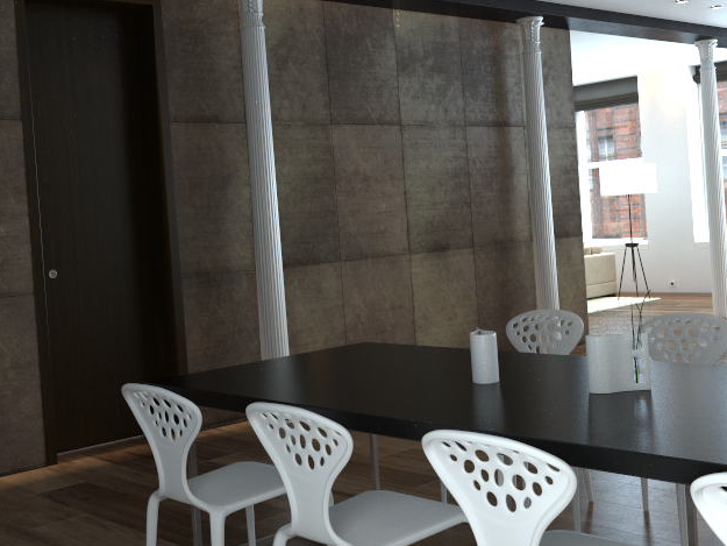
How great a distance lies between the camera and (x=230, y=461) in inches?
229

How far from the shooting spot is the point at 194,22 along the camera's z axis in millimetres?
6691

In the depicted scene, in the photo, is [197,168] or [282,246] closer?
[197,168]

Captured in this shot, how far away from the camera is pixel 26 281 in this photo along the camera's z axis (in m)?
5.92

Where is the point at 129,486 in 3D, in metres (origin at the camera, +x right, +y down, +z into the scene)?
(-1.22, 1.11, 5.42)

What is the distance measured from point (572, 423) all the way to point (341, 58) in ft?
17.1

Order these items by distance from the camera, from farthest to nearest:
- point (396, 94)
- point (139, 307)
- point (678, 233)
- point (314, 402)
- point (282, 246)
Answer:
point (678, 233)
point (396, 94)
point (282, 246)
point (139, 307)
point (314, 402)

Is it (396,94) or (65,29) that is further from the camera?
(396,94)

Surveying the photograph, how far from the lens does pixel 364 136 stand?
7713 millimetres

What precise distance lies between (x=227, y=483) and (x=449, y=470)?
132cm

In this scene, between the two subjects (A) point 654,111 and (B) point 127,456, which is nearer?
(B) point 127,456

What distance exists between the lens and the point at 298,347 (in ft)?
23.9

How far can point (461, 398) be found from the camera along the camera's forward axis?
10.7ft

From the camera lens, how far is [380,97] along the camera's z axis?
7830mm

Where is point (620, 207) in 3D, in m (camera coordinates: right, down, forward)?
(3.67, -0.93, 14.72)

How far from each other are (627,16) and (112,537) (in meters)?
6.90

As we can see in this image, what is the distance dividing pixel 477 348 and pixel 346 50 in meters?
4.54

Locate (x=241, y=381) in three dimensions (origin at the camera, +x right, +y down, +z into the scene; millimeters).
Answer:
(-462, 408, 3917)

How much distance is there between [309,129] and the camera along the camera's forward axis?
7.35 m

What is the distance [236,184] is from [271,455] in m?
4.15

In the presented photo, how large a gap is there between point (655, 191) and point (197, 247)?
7.93m

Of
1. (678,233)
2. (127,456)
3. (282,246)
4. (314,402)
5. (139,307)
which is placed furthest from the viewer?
(678,233)

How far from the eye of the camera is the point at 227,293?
687cm
